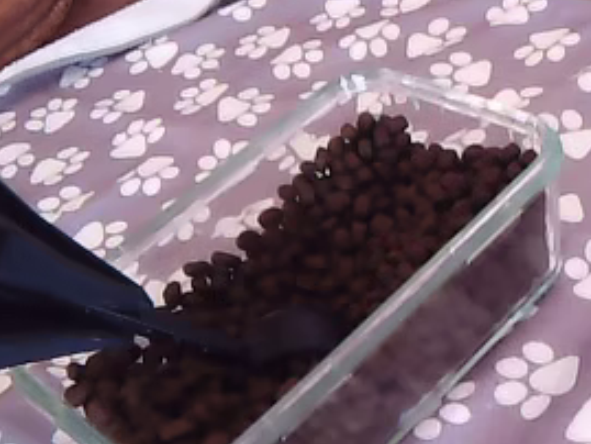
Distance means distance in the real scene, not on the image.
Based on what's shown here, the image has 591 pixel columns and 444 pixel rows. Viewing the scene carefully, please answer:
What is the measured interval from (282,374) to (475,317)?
6.9 centimetres

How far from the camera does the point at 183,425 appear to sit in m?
0.32

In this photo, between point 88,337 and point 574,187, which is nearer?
point 88,337

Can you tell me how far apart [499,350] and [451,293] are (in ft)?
0.16

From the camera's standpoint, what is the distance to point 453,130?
1.283 ft

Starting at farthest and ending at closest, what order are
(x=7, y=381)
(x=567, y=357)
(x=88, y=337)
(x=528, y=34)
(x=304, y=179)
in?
(x=528, y=34) → (x=7, y=381) → (x=304, y=179) → (x=567, y=357) → (x=88, y=337)

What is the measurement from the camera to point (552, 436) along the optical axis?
0.31 metres

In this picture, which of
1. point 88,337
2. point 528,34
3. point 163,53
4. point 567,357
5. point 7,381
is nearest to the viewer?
point 88,337

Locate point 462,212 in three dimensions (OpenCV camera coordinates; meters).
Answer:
(0.059, -0.004, 0.352)

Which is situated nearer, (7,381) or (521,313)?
(521,313)

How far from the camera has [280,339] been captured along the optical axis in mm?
345

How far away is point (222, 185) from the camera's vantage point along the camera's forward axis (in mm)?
406

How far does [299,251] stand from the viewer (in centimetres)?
38.6

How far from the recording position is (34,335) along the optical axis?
298 millimetres

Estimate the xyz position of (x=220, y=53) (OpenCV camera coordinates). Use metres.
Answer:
(-0.042, -0.096, 0.610)

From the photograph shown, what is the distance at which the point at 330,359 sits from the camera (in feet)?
0.97

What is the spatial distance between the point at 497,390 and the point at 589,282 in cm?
6.0

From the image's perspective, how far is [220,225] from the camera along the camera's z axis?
1.351 feet

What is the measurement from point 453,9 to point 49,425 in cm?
30.6

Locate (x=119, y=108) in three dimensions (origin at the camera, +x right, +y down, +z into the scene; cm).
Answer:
(-9.7, -6.2, 59.9)

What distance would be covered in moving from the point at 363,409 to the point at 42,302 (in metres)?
0.10

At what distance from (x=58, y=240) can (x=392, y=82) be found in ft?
0.52

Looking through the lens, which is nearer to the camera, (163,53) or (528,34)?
(528,34)
